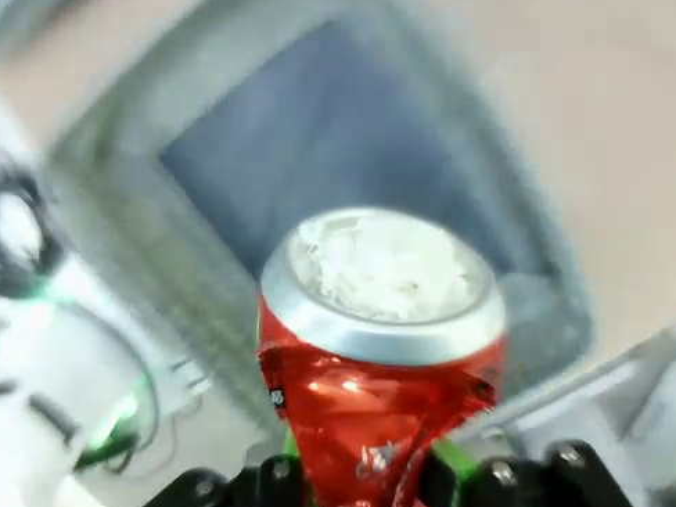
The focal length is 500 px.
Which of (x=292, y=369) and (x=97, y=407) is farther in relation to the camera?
(x=97, y=407)

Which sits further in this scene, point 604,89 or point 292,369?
point 604,89

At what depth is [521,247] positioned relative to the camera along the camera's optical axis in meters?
0.321

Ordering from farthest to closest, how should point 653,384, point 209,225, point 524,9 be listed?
1. point 653,384
2. point 209,225
3. point 524,9

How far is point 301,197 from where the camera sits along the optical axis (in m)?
0.324

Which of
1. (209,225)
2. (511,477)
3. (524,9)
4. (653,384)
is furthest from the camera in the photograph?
(653,384)

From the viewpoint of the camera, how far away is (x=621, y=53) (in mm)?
285

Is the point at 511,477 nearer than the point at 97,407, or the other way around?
the point at 511,477

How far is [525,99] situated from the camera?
0.302 m

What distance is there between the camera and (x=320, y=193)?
1.058ft

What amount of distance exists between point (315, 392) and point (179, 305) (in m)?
0.212

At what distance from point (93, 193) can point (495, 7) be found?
0.272 metres

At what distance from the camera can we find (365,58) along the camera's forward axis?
0.943 feet

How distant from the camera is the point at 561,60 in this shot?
0.954 ft

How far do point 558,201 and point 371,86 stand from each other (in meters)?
0.151

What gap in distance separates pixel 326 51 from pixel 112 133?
14.1 cm

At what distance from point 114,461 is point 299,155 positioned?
511 mm

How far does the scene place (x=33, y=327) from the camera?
48.6 centimetres

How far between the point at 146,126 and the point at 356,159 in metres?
0.137

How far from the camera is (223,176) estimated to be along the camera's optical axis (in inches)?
12.56

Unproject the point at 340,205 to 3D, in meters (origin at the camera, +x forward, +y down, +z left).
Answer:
(0.325, -0.031, -0.001)

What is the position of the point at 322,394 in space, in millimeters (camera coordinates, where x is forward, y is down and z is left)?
(109, 31, 4)

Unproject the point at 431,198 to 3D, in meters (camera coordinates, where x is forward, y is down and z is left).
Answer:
(0.320, -0.036, -0.060)
